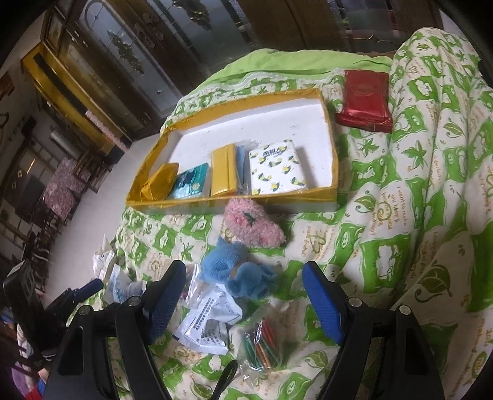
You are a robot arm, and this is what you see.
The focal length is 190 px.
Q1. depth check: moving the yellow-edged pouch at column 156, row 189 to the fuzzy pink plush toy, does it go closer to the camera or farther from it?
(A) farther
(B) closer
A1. B

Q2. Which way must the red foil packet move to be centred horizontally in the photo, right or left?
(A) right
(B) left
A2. B

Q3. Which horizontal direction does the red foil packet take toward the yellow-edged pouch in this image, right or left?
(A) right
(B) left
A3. B

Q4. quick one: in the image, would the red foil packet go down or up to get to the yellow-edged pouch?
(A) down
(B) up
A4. A

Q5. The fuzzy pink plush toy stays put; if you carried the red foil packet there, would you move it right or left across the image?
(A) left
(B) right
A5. A

